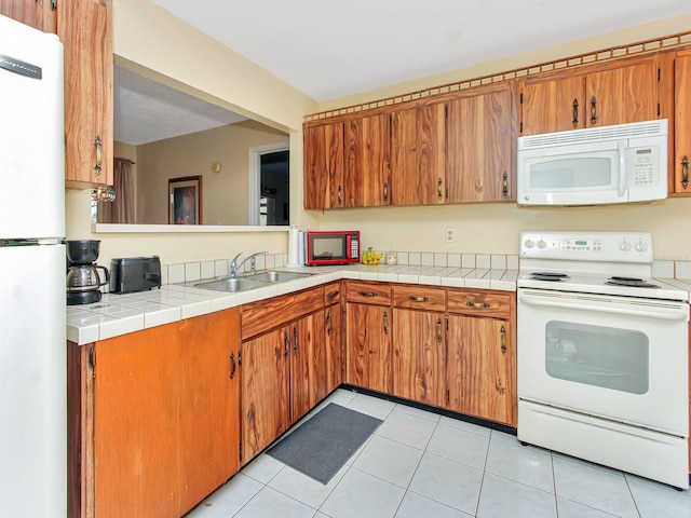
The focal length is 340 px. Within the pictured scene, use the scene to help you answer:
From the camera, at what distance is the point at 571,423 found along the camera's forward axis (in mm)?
1781

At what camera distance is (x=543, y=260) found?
224cm

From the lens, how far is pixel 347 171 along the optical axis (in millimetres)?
2785

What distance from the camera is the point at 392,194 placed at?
8.52 feet

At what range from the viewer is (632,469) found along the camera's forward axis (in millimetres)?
1646

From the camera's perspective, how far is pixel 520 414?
192 cm

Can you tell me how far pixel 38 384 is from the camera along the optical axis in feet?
3.01

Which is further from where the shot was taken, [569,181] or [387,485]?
[569,181]

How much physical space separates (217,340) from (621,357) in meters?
1.97

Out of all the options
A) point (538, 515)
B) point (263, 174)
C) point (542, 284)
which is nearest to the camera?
point (538, 515)

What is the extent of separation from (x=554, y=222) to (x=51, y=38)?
2.67 m

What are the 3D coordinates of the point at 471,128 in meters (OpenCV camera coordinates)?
(0.85, -0.88, 2.29)

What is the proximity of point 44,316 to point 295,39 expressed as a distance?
6.67ft

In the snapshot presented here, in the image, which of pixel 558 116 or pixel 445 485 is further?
pixel 558 116

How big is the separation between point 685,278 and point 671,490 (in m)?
1.14

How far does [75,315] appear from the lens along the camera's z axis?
46.9 inches

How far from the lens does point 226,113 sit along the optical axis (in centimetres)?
334

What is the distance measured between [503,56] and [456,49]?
38cm

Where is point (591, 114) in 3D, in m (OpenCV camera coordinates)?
(1.42, -0.83, 1.95)

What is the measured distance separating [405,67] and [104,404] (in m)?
2.69

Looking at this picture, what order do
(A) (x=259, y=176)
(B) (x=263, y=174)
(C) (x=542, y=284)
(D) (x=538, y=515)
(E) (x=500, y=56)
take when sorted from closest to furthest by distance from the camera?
(D) (x=538, y=515) < (C) (x=542, y=284) < (E) (x=500, y=56) < (A) (x=259, y=176) < (B) (x=263, y=174)

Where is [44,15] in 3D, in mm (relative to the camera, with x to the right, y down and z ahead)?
(-1046, -847, 1174)

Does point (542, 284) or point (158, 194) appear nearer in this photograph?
point (542, 284)
